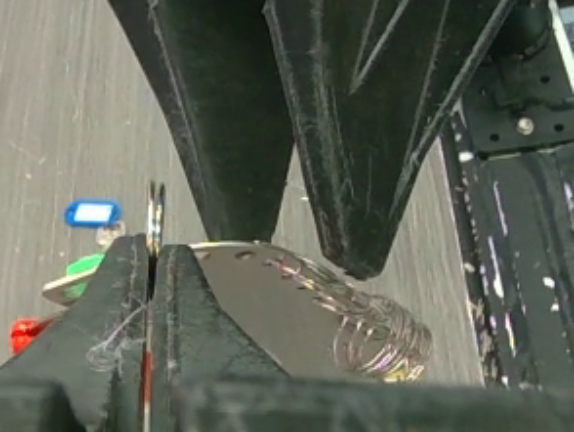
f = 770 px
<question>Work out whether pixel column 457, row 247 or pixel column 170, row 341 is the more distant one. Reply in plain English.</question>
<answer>From the camera's viewpoint, the farther of pixel column 457, row 247 and pixel column 170, row 341 is pixel column 457, row 247.</answer>
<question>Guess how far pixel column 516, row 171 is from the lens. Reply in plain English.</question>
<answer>The z-distance from the camera to pixel column 516, row 171 is 53.5cm.</answer>
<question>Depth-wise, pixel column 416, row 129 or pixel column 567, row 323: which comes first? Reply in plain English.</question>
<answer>Checking pixel column 416, row 129 against pixel column 567, row 323, the one with less depth is pixel column 416, row 129.</answer>
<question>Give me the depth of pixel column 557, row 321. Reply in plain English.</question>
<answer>The range from the camera to pixel column 557, row 321 is 48.6cm.</answer>
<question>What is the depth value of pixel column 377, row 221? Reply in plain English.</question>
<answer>In camera coordinates, pixel column 377, row 221 has a depth of 15.5cm.</answer>
